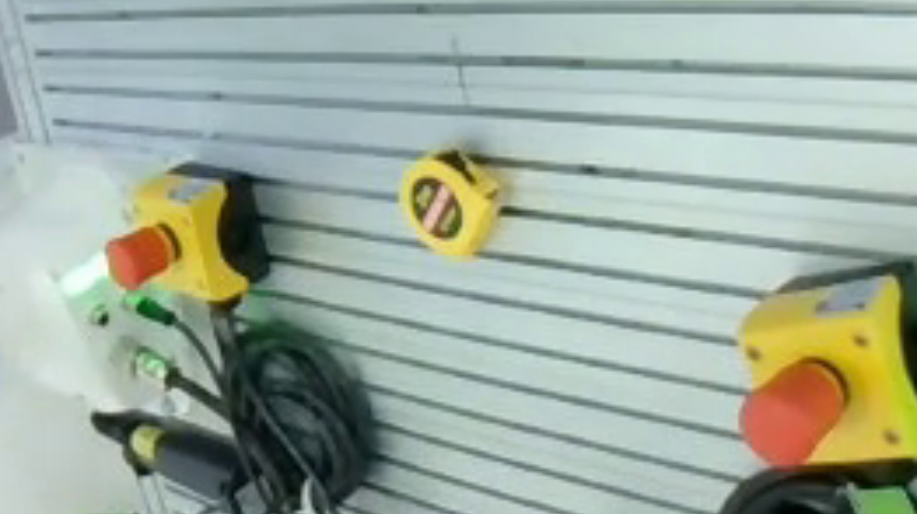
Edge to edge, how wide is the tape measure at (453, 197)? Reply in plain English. Maybe 63 mm.
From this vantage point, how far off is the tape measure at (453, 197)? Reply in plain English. It's about 724 mm away.
